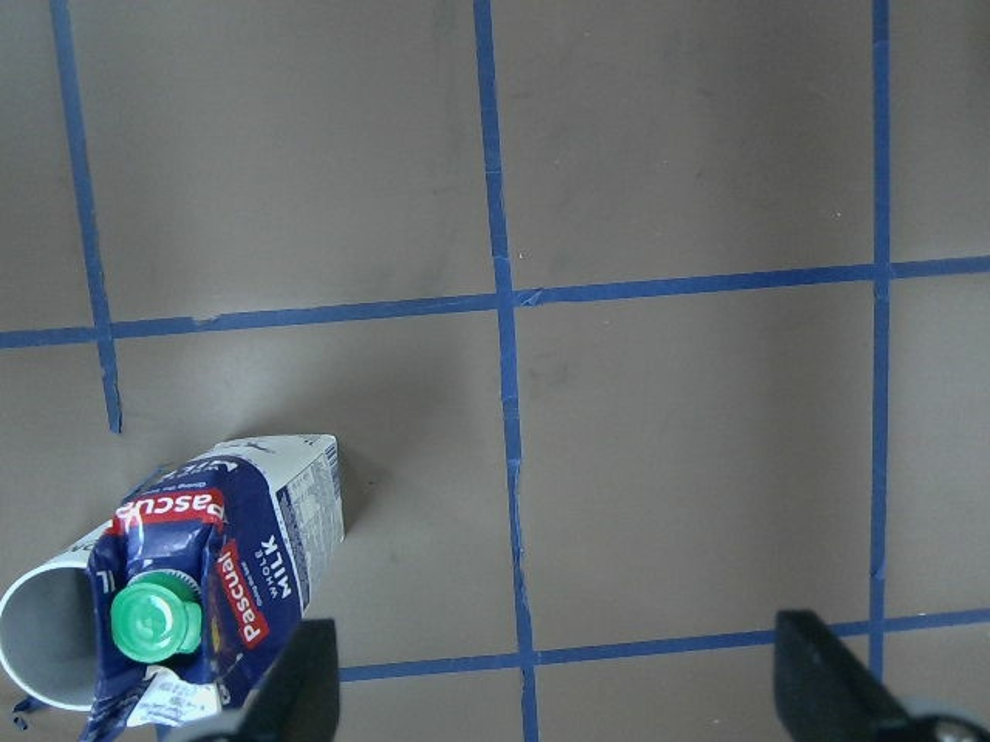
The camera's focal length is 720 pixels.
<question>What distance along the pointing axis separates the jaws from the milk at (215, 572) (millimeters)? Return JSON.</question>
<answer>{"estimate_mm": 115}</answer>
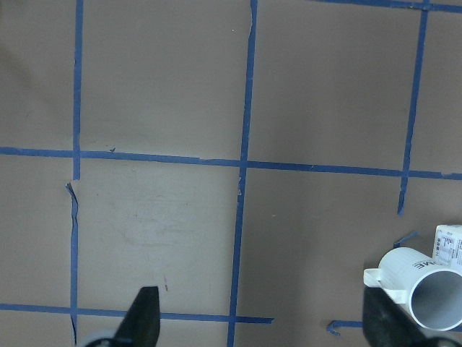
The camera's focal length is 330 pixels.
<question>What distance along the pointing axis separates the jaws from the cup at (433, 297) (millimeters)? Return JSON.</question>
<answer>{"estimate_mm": 297}</answer>
